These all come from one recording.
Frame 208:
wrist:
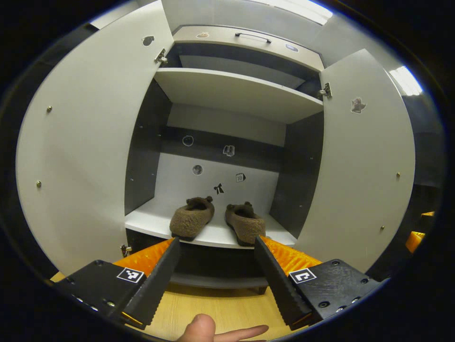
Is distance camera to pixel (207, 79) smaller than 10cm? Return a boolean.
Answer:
false
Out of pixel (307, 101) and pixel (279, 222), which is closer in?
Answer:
Pretty sure it's pixel (307, 101).
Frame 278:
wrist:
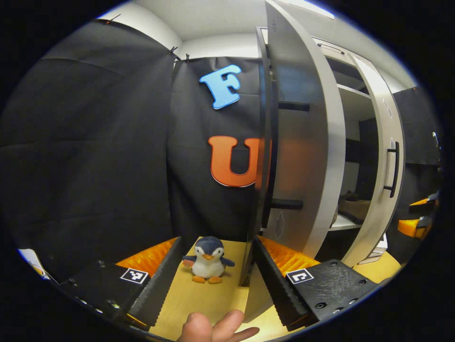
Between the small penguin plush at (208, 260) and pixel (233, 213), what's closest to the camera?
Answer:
It looks like the small penguin plush at (208, 260) is nearer.
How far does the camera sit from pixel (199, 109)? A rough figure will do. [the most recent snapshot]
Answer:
Depth: 76cm.
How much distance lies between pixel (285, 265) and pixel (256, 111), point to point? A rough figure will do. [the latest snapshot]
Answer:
Around 82cm.
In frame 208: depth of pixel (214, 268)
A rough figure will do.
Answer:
Pixel (214, 268) sits about 47cm away.
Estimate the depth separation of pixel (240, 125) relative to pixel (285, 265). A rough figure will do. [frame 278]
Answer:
Approximately 69cm.
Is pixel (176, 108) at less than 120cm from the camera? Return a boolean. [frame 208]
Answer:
true
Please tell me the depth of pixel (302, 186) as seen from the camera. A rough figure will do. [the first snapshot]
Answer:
I'd say 44cm.
